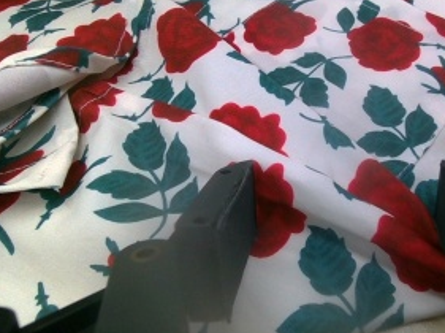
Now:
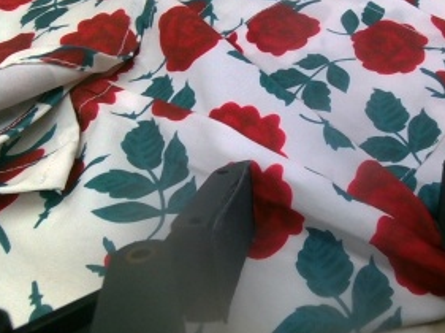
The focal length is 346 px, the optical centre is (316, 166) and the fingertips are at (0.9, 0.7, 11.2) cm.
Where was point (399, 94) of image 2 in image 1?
[396, 90]
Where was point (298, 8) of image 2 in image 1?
[294, 7]
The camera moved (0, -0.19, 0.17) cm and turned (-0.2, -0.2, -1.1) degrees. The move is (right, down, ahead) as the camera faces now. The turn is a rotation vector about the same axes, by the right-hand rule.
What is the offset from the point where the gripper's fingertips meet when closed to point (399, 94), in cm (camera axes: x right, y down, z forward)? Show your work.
In image 1: (396, 90)
Lens distortion: small
Without the rotation = (396, 90) rotated by (0.2, 0.2, 1.1) degrees = (399, 90)
Parallax in y = 90 - 94 = -4 px, too small to triangulate
Depth ≈ 13.2 cm
Right of the camera = (x - centre x) * depth / focal length = (399 - 316) * 13.2 / 346 = 3.2 cm
Down from the camera = (y - centre y) * depth / focal length = (94 - 166) * 13.2 / 346 = -2.7 cm
Offset = (right, down, depth) - fingertips = (3.2, -2.7, 13.2) - (0.9, 0.7, 11.2) = (2.3, -3.4, 2.0) cm
Between the fingers? no
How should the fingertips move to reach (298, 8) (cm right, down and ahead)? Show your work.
In image 1: (294, 7)
Lens distortion: small
Without the rotation = (294, 7) rotated by (0.2, 0.2, 1.1) degrees = (298, 5)
Parallax in y = 5 - 8 = -3 px, too small to triangulate
Depth ≈ 16.1 cm
Right of the camera = (x - centre x) * depth / focal length = (298 - 316) * 16.1 / 346 = -0.8 cm
Down from the camera = (y - centre y) * depth / focal length = (8 - 166) * 16.1 / 346 = -7.4 cm
Offset = (right, down, depth) - fingertips = (-0.8, -7.4, 16.1) - (0.9, 0.7, 11.2) = (-1.7, -8.1, 4.9) cm
Between the fingers? no
